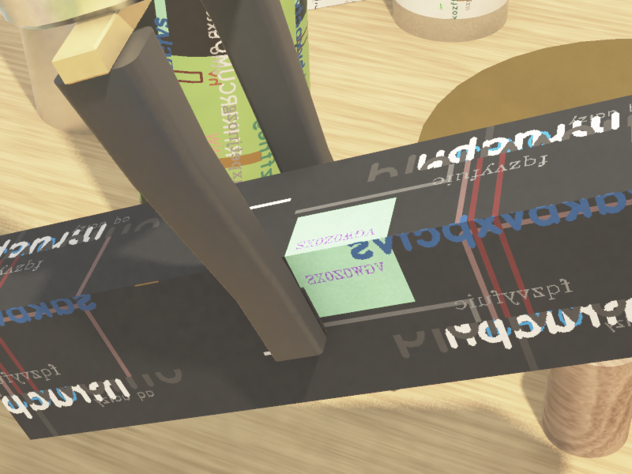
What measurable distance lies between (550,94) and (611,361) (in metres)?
0.237

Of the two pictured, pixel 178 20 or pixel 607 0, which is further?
pixel 607 0

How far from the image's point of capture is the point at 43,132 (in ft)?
1.999

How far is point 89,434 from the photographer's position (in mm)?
440

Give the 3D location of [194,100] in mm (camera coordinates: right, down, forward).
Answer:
(-45, -51, 430)

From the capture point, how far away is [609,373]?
0.397 meters

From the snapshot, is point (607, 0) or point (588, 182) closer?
point (588, 182)

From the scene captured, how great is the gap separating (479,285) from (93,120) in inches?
3.82

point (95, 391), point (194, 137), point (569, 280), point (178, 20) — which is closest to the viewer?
point (194, 137)

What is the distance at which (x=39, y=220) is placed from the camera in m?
0.549

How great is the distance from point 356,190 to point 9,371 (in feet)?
0.369

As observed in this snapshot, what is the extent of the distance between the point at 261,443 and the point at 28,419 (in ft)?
0.406

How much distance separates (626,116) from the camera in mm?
263

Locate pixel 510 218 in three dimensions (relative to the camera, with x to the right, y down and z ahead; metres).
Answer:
(0.043, -0.004, 0.252)

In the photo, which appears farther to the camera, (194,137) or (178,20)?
(178,20)

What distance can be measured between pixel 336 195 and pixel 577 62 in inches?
14.42

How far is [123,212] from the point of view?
0.321 metres

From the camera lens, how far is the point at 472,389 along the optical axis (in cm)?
45.3

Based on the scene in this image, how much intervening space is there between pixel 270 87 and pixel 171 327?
66mm

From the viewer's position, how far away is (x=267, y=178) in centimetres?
30.5

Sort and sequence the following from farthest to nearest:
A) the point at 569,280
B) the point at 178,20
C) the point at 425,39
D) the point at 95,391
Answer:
1. the point at 425,39
2. the point at 178,20
3. the point at 95,391
4. the point at 569,280

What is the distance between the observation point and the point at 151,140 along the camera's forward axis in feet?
0.746

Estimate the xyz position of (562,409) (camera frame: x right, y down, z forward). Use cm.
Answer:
(8.9, 6.2, 41.6)
